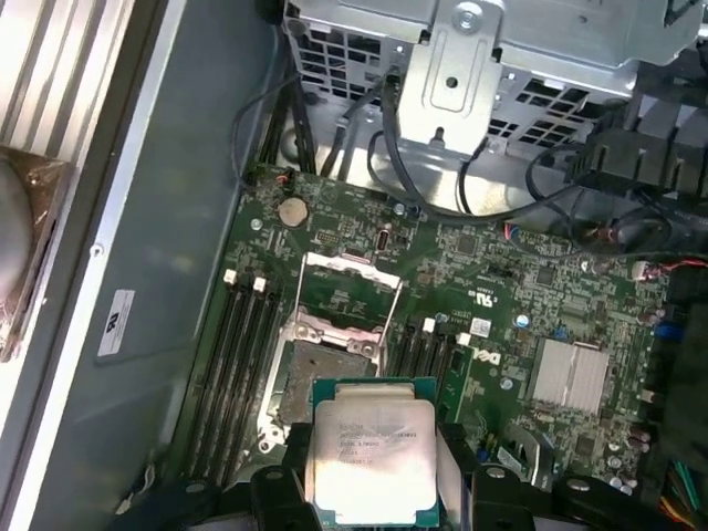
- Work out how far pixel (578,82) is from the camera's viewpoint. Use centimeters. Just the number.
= 23.3
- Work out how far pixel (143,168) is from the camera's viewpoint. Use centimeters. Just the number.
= 16.9
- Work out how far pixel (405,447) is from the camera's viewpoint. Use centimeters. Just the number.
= 15.5
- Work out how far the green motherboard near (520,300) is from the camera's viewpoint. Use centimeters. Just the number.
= 30.2
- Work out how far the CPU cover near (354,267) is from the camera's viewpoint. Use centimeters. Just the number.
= 26.0
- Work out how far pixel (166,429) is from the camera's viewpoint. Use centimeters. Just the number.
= 29.5
